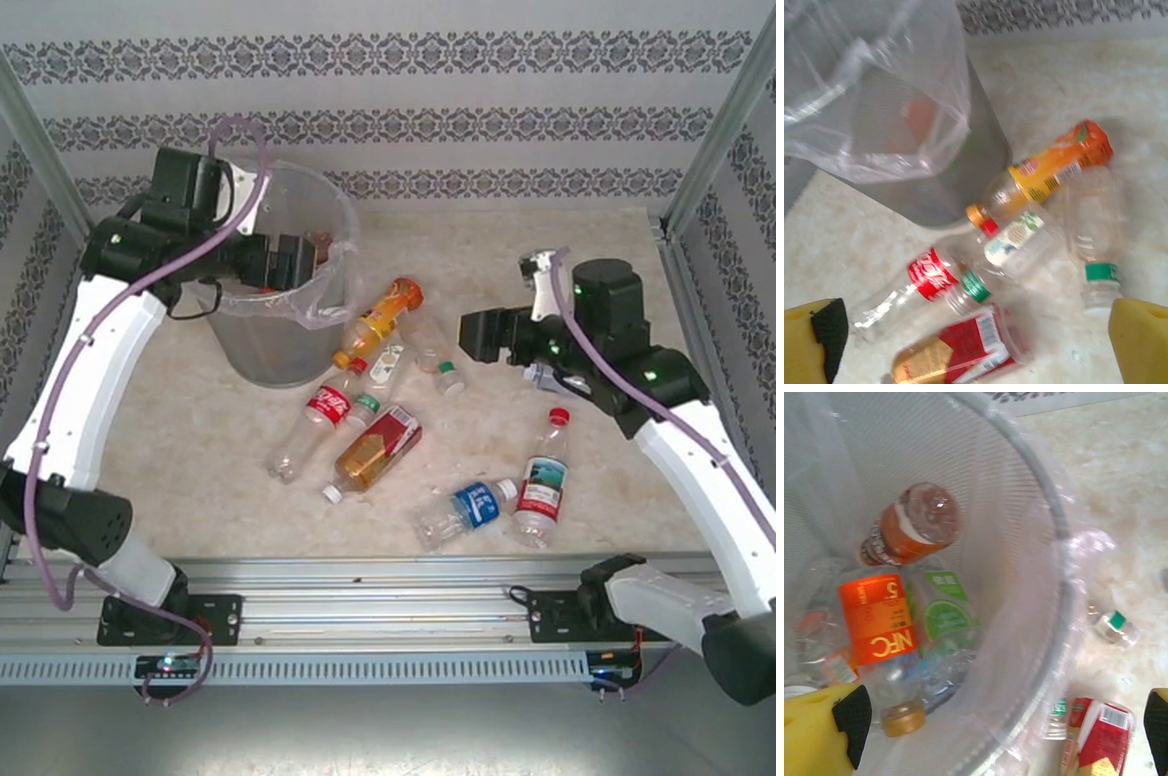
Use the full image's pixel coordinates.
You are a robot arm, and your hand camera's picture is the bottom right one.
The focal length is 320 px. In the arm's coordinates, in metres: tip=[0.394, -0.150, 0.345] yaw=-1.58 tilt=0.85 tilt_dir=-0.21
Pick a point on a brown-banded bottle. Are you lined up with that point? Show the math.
Brown-banded bottle: pixel (910, 524)
Going straight down, the gripper lands at: (948, 708)
Error right in the image: about -0.051 m
Error up in the image: about 0.140 m
Image right, in the arm's axes = (cos(yaw), sin(yaw)) = (cos(-1.58), sin(-1.58)) = (-0.009, -1.000)
Image up, in the arm's axes = (-sin(yaw), cos(yaw)) = (1.000, -0.009)
Move = error right * image right + error up * image up = -0.051 * (-0.009, -1.000) + 0.140 * (1.000, -0.009) = (0.140, 0.050) m
Goal = tip + move = (0.394, -0.150) + (0.140, 0.050) = (0.534, -0.100) m
Distance to move = sqrt(0.140^2 + 0.050^2) = 0.149 m
Lined up (within 0.02 m)? 0.149 >= 0.02, so no
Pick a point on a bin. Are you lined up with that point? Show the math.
Bin: pixel (1054, 512)
Going straight down, the gripper lands at: (948, 708)
Error right in the image: about 0.035 m
Error up in the image: about 0.099 m
Image right, in the arm's axes = (cos(yaw), sin(yaw)) = (cos(-1.58), sin(-1.58)) = (-0.009, -1.000)
Image up, in the arm's axes = (-sin(yaw), cos(yaw)) = (1.000, -0.009)
Move = error right * image right + error up * image up = 0.035 * (-0.009, -1.000) + 0.099 * (1.000, -0.009) = (0.099, -0.036) m
Goal = tip + move = (0.394, -0.150) + (0.099, -0.036) = (0.493, -0.186) m
Distance to move = sqrt(0.099^2 + (-0.036)^2) = 0.105 m
Lined up (within 0.02 m)? 0.105 >= 0.02, so no
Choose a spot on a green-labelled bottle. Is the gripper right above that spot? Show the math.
Green-labelled bottle: pixel (942, 612)
Going straight down, the gripper lands at: (948, 708)
Error right in the image: about -0.019 m
Error up in the image: about 0.086 m
Image right, in the arm's axes = (cos(yaw), sin(yaw)) = (cos(-1.58), sin(-1.58)) = (-0.009, -1.000)
Image up, in the arm's axes = (-sin(yaw), cos(yaw)) = (1.000, -0.009)
Move = error right * image right + error up * image up = -0.019 * (-0.009, -1.000) + 0.086 * (1.000, -0.009) = (0.086, 0.018) m
Goal = tip + move = (0.394, -0.150) + (0.086, 0.018) = (0.480, -0.132) m
Distance to move = sqrt(0.086^2 + 0.018^2) = 0.088 m
Lined up (within 0.02 m)? 0.088 >= 0.02, so no
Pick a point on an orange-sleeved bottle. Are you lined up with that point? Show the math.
Orange-sleeved bottle: pixel (878, 620)
Going straight down, the gripper lands at: (948, 708)
Error right in the image: about -0.076 m
Error up in the image: about 0.074 m
Image right, in the arm's axes = (cos(yaw), sin(yaw)) = (cos(-1.58), sin(-1.58)) = (-0.009, -1.000)
Image up, in the arm's axes = (-sin(yaw), cos(yaw)) = (1.000, -0.009)
Move = error right * image right + error up * image up = -0.076 * (-0.009, -1.000) + 0.074 * (1.000, -0.009) = (0.075, 0.075) m
Goal = tip + move = (0.394, -0.150) + (0.075, 0.075) = (0.469, -0.075) m
Distance to move = sqrt(0.075^2 + 0.075^2) = 0.106 m
Lined up (within 0.02 m)? 0.106 >= 0.02, so no
